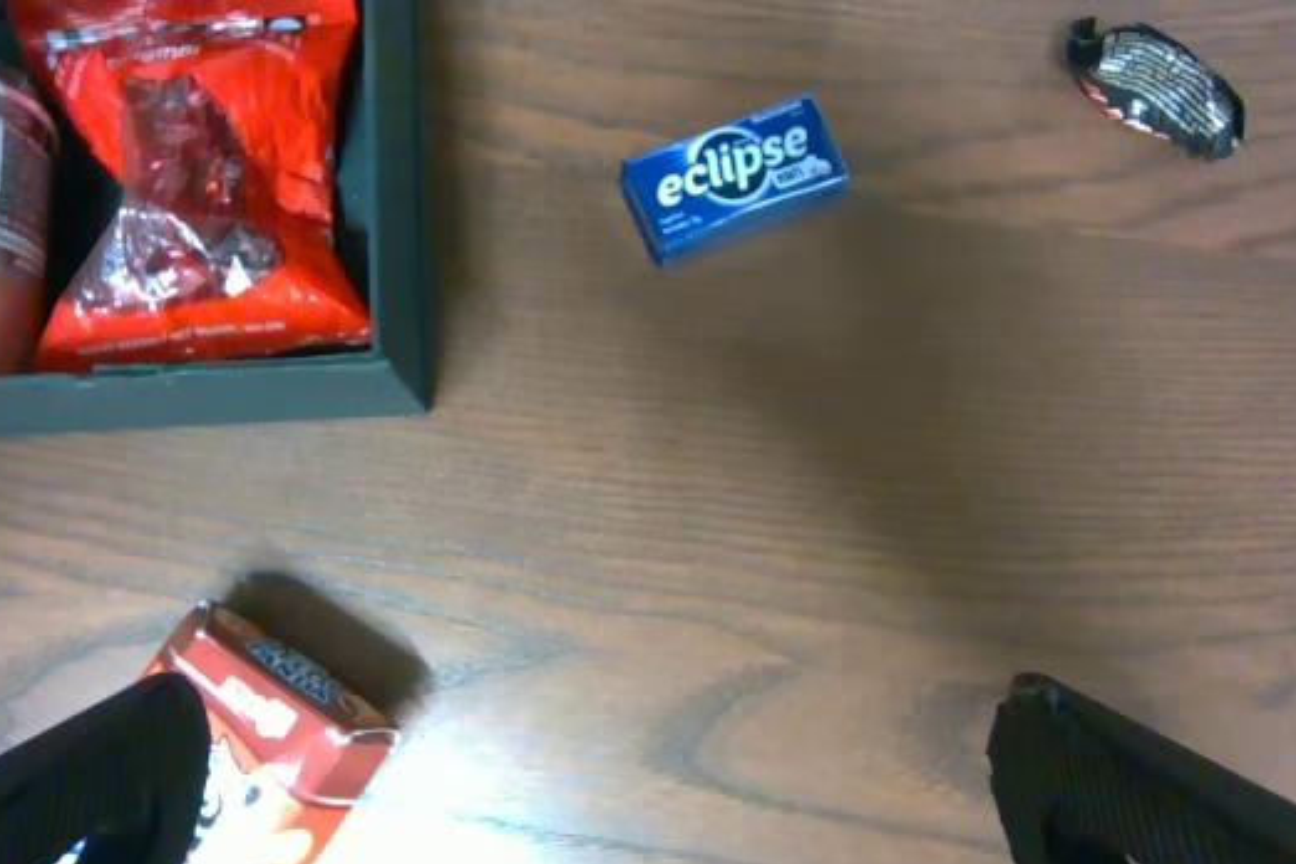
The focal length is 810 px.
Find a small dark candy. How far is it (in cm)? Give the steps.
Position in the image: (1145, 78)
Edges: (1069, 41), (1242, 127)
Span in pixels = sqrt((1242 - 1069)^2 + (127 - 41)^2) = 193 px
Actual span ≈ 7.3 cm
Distance = focal length * actual span / span in pixels = 810 * 7.3 / 193 = 30.6 cm
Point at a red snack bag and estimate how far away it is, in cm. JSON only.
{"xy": [192, 78], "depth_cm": 25.9}
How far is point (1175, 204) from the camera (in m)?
0.328
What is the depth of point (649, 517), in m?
0.295
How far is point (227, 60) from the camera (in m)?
0.265
